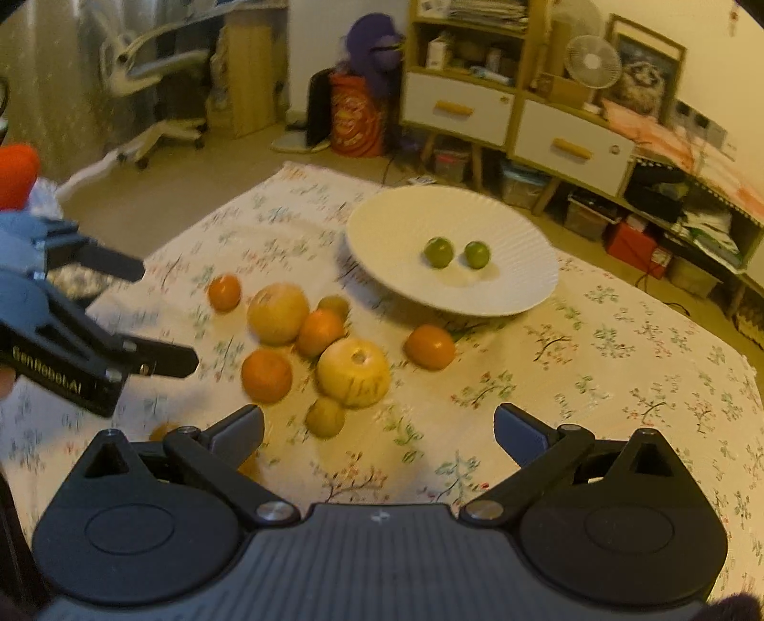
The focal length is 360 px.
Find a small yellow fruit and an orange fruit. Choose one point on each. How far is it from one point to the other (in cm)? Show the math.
Small yellow fruit: pixel (324, 419), depth ≈ 22.5 cm
Orange fruit: pixel (266, 371), depth ≈ 23.6 cm
Offset across the image ≈ 5.1 cm
Depth offset = 23.6 − 22.5 = 1.1 cm
Straight-line distance = √(offset across the image² + depth offset²) = √(5.1² + 1.1²) = 5.2 cm
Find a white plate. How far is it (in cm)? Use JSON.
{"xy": [388, 231], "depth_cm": 36.6}
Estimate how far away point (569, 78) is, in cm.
82.5
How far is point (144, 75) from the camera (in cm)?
103.2
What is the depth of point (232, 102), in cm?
138.7
